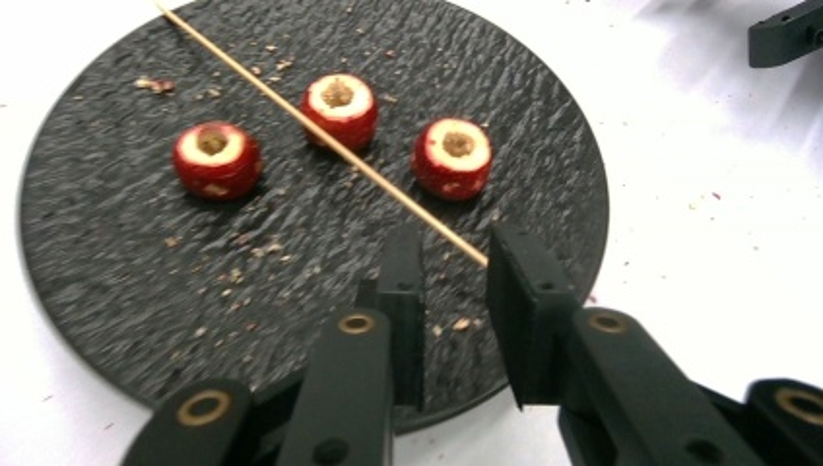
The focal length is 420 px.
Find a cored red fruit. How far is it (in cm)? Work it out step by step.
Location: (216, 156)
Edges: (217, 121), (217, 199)
Span in the image = 199 - 121 = 78 px
Real span ≈ 2.8 cm
Depth = focal length * real span / span in the image = 420 * 2.8 / 78 = 15.1 cm
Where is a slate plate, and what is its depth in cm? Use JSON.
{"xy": [189, 286], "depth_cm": 13.4}
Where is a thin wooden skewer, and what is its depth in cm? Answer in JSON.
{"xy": [344, 152], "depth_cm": 16.5}
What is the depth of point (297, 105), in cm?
18.5
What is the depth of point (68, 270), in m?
0.13
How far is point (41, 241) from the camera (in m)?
0.13
